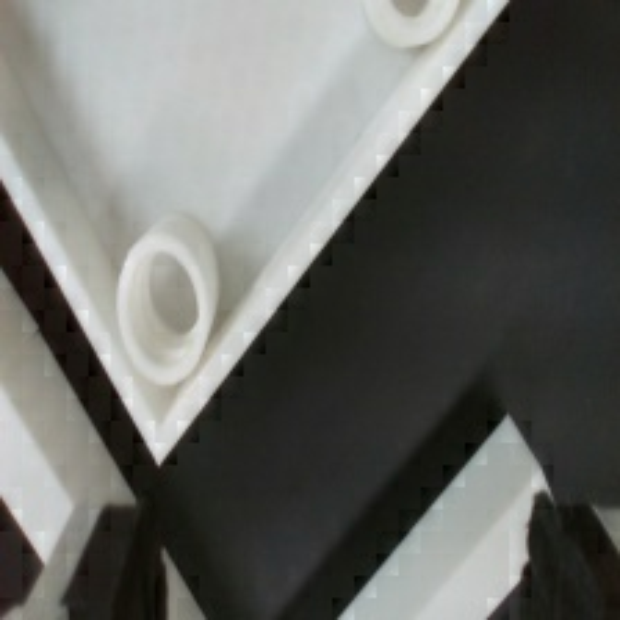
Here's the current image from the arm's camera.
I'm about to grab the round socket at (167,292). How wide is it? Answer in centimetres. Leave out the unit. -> 3.6
